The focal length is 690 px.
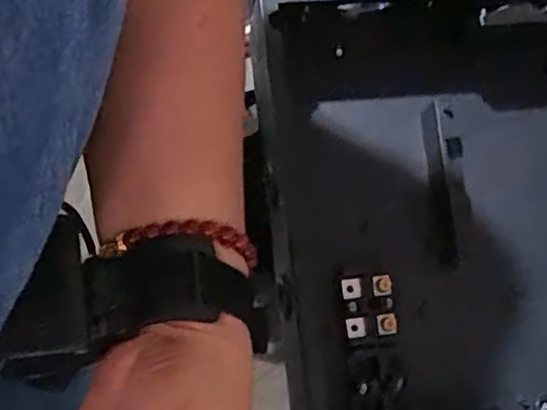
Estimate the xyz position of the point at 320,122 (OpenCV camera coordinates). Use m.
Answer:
(0.037, -0.064, 0.553)

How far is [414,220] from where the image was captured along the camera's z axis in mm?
545

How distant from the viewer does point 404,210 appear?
0.547 metres

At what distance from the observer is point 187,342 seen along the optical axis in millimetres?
258

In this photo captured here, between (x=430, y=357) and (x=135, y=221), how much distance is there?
311 mm

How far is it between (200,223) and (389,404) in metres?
0.270

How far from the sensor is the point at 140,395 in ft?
0.805

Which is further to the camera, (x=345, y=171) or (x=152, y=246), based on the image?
(x=345, y=171)

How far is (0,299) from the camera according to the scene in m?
0.259

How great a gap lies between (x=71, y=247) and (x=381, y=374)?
28.1 cm

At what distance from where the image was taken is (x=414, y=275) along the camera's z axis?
21.18 inches

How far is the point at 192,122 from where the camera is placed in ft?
0.978

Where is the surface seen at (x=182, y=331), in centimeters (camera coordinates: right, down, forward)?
(-3.5, 4.9, 26.2)

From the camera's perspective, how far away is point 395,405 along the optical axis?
490 mm

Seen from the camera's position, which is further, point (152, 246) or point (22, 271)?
point (152, 246)

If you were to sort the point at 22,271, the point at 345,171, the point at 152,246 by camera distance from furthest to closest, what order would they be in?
1. the point at 345,171
2. the point at 152,246
3. the point at 22,271

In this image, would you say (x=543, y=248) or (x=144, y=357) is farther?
(x=543, y=248)

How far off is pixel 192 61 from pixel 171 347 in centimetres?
12.5

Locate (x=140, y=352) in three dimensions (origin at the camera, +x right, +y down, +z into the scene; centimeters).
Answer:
(-5.2, 5.7, 26.4)

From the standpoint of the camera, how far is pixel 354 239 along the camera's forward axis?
0.542 metres

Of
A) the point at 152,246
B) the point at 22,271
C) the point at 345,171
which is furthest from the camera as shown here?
the point at 345,171

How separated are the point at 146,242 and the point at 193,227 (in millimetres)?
21

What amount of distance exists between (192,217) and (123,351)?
0.061 metres
